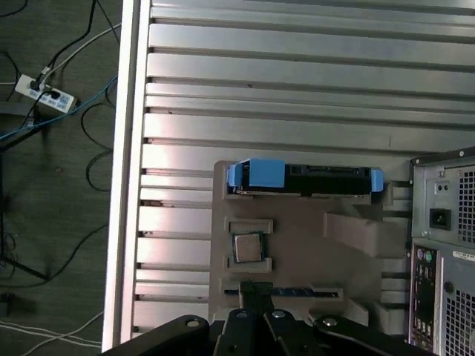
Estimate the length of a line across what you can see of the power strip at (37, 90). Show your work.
Actual size ≈ 24.9 cm
Edges: (18, 82), (73, 107)
Size in the image = sqrt((73 - 18)^2 + (107 - 82)^2) = 60 px
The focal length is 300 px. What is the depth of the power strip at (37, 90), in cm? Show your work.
Distance = focal length * actual size / size in the image = 300 * 24.9 / 60 = 124.5 cm
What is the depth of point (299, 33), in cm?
39.1
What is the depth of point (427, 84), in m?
0.392
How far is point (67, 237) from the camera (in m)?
1.194
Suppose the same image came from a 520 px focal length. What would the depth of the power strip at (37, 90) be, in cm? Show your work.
Distance = focal length * actual size / size in the image = 520 * 24.9 / 60 = 215.8 cm
